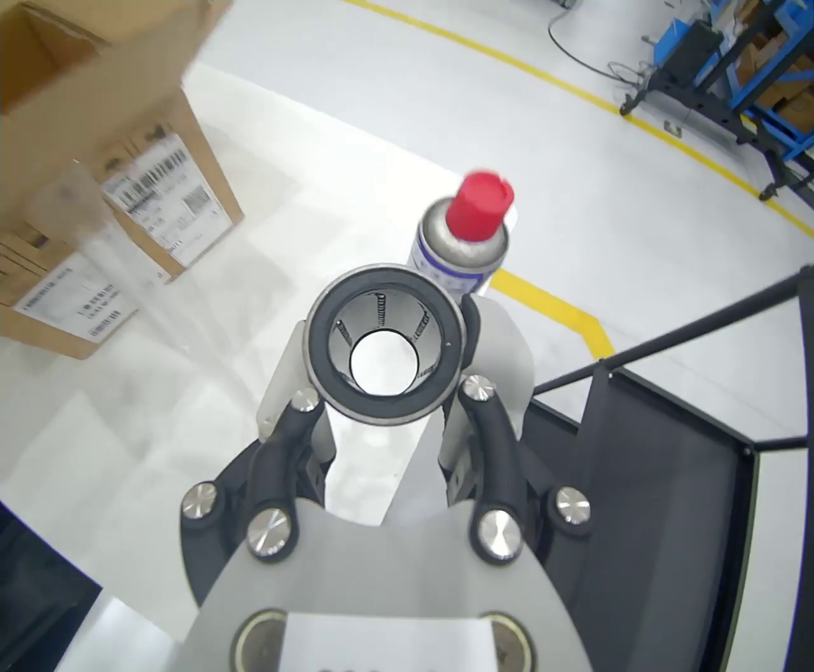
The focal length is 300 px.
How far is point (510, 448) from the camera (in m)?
0.07
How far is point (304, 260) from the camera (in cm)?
35.6
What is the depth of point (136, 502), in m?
0.26
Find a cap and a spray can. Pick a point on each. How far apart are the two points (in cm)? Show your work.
Cap: pixel (475, 213), depth ≈ 16.7 cm
Spray can: pixel (462, 237), depth ≈ 18.3 cm
Gap in the image plane ≈ 1.0 cm
Depth gap = 18.3 − 16.7 = 1.6 cm
Straight-line distance = √(gap in the image plane² + depth gap²) = √(1.0² + 1.6²) = 1.9 cm
